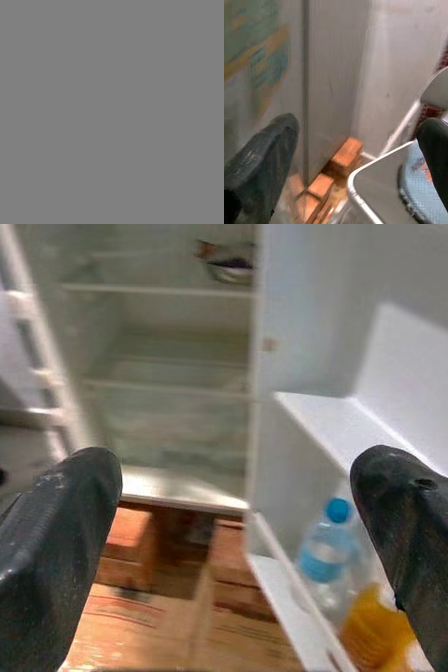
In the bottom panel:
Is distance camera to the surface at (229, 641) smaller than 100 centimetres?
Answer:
Yes.
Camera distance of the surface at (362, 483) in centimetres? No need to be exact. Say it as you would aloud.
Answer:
Nine centimetres.
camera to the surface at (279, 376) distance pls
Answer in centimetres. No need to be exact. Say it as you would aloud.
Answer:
Forty-eight centimetres.
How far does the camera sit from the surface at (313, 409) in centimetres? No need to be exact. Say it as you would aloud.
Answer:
Forty-six centimetres.
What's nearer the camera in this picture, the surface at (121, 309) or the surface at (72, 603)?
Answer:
The surface at (72, 603).
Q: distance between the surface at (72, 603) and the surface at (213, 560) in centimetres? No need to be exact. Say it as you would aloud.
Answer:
Seventy-one centimetres.
